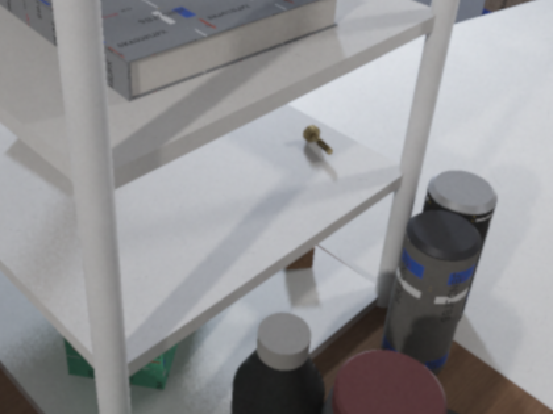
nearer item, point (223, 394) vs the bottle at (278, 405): the bottle at (278, 405)
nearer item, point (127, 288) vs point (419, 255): point (127, 288)
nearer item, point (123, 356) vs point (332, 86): point (123, 356)
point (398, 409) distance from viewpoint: 393mm
